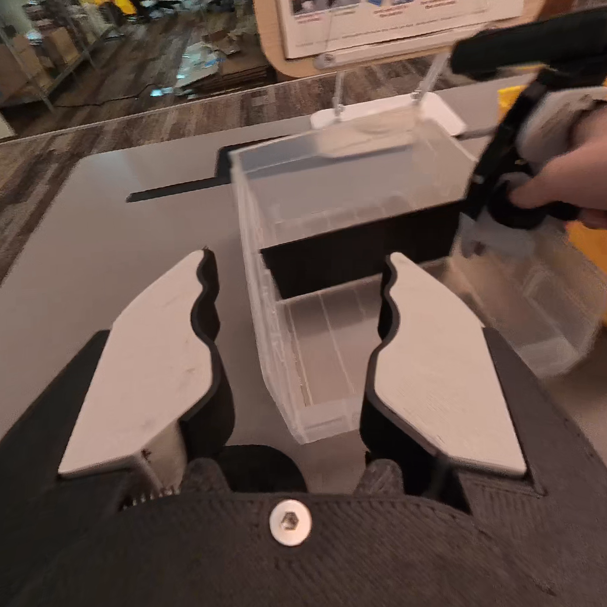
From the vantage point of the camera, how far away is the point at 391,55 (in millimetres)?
407

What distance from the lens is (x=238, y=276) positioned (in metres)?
0.402

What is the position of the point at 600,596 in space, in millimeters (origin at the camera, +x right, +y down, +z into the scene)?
(39, 38, 50)

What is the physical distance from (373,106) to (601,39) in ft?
1.531

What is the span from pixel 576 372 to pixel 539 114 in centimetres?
20.0

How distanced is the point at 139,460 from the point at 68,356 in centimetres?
37.1

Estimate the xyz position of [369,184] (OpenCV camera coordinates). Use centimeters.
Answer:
(8.2, -15.1, 43.1)

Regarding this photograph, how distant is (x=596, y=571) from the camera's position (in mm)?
52

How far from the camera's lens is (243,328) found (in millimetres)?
357

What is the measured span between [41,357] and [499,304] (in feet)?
1.472

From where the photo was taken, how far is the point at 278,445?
285 millimetres

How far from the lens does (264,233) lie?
1.338ft

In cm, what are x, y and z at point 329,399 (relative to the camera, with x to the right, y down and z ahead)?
(2.1, 7.8, 30.2)

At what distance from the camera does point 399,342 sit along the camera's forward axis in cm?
8.6

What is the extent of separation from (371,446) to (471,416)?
0.022m

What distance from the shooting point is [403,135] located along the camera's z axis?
396 mm

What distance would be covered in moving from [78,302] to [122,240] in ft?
0.345

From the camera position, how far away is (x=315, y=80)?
2505 mm
